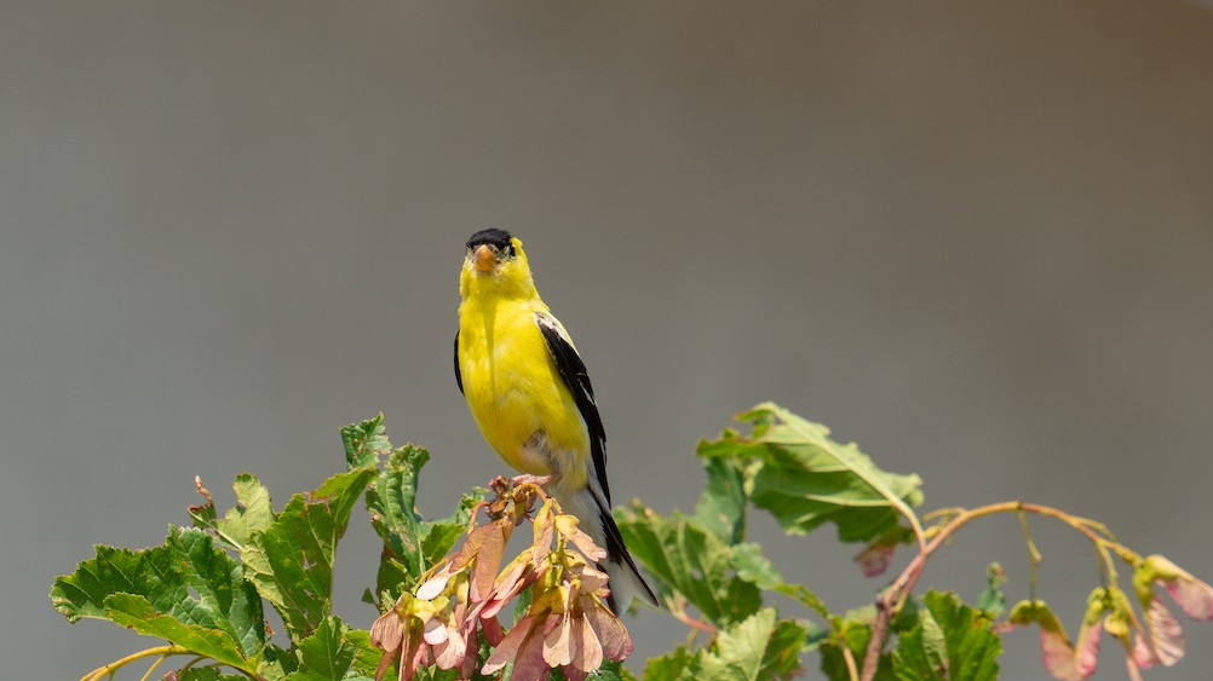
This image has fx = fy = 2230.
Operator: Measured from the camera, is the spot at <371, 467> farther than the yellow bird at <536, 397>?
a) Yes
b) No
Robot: b
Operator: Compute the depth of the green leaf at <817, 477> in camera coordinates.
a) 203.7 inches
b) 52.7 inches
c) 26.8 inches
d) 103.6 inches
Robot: c
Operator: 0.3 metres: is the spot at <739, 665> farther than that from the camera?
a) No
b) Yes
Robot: b
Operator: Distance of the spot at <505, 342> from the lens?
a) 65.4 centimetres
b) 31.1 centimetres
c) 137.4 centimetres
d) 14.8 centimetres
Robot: a
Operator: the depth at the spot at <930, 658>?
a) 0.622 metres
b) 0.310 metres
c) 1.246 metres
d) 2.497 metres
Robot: a
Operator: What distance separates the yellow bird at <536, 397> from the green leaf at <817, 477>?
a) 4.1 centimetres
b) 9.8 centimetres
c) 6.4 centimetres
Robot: b
